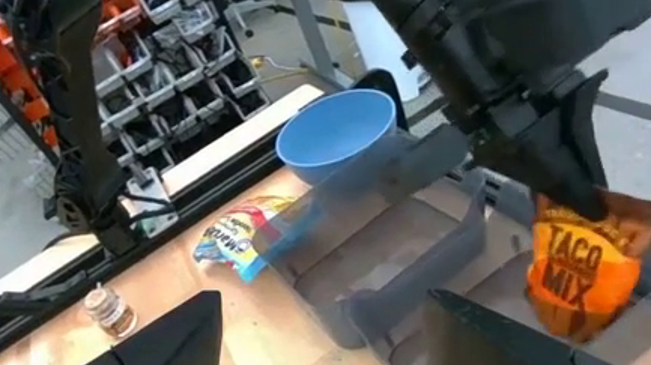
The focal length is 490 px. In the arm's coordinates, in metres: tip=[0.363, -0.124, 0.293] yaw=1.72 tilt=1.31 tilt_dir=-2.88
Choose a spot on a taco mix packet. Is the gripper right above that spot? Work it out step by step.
Taco mix packet: at (584, 272)
Where the gripper would land: below the picture
Offset right in the picture ≈ 0.115 m
Offset up in the picture ≈ 0.146 m
Picture right, in the arm's axes = (cos(yaw), sin(yaw)) = (cos(1.72), sin(1.72)) = (-0.149, 0.989)
Picture up, in the arm's axes = (-sin(yaw), cos(yaw)) = (-0.989, -0.149)
Move = offset right * picture right + offset up * picture up = 0.115 * (-0.149, 0.989) + 0.146 * (-0.989, -0.149) = (-0.162, 0.092) m
Target = tip + move = (0.363, -0.124) + (-0.162, 0.092) = (0.201, -0.032) m
Distance to move = sqrt((-0.162)^2 + 0.092^2) = 0.186 m
Lined up (within 0.02 m)? 0.186 >= 0.02, so no
